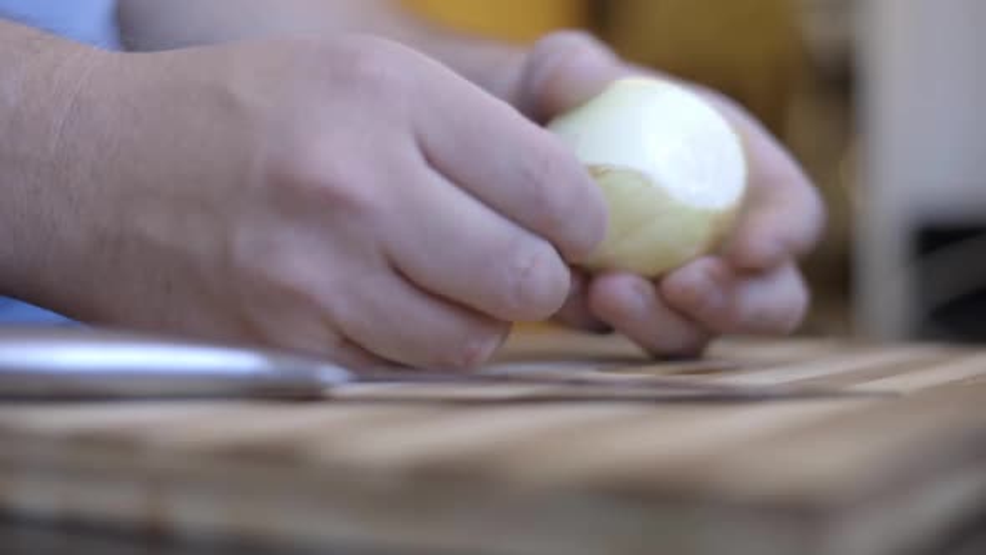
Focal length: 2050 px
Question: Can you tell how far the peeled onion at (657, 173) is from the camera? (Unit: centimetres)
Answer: 65.8

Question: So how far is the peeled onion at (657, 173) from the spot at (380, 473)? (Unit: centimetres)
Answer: 27.1

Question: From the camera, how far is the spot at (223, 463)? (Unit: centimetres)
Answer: 42.3

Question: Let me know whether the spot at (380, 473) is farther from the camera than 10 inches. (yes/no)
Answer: Yes.

